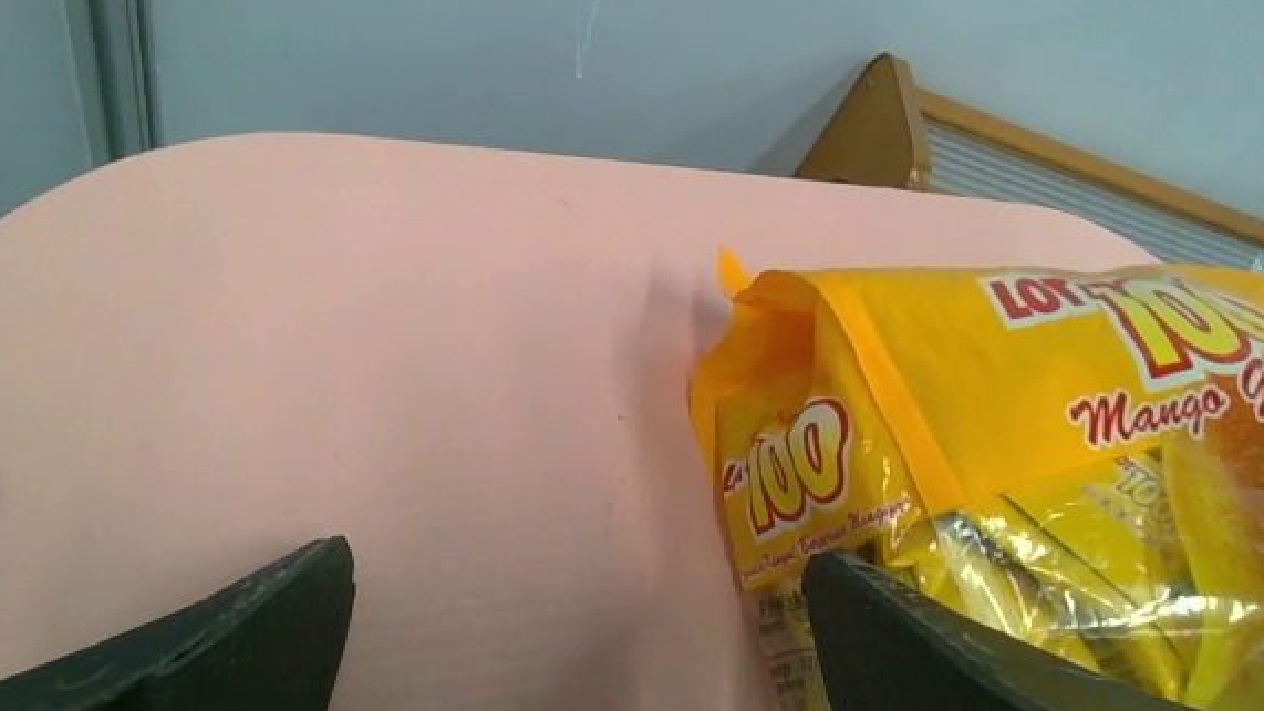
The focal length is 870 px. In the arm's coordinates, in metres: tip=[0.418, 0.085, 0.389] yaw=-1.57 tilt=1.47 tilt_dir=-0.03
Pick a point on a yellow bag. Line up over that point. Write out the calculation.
Yellow bag: pixel (1052, 448)
Spot straight below the gripper: (545, 609)
Gap right in the image: about 0.066 m
Gap up in the image: about 0.012 m
Image right, in the arm's axes = (cos(yaw), sin(yaw)) = (cos(-1.57), sin(-1.57)) = (0.001, -1.000)
Image up, in the arm's axes = (-sin(yaw), cos(yaw)) = (1.000, 0.001)
Move = gap right * image right + gap up * image up = 0.066 * (0.001, -1.000) + 0.012 * (1.000, 0.001) = (0.012, -0.066) m
Target = tip + move = (0.418, 0.085) + (0.012, -0.066) = (0.430, 0.019) m
Distance to move = sqrt(0.012^2 + (-0.066)^2) = 0.067 m
Lined up already (within 0.02 m)? 0.067 >= 0.02, so no
